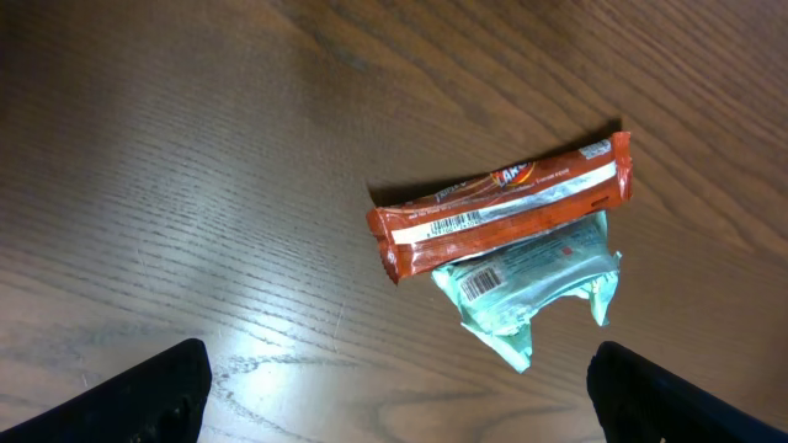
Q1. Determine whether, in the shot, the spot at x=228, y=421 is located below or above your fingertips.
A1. The spot at x=228, y=421 appears below the fingertips in the shot.

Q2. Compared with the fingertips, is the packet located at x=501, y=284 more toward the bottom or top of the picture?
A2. The packet located at x=501, y=284 is closer to the top edge than the fingertips.

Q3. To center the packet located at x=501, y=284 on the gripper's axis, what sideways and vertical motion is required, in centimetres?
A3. Go 6.4 centimetres right and 7.0 centimetres down.

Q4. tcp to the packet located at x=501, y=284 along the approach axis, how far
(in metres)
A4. 0.133 metres in the pointing direction.

